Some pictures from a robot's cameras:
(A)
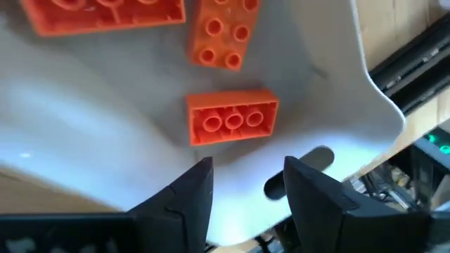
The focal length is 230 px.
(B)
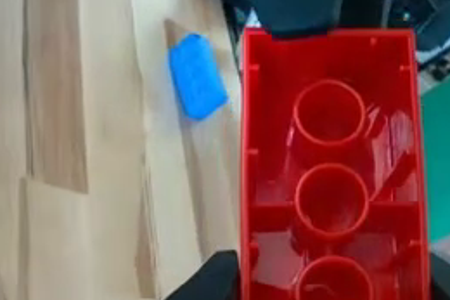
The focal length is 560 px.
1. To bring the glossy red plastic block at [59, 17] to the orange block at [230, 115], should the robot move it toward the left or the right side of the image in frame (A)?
right
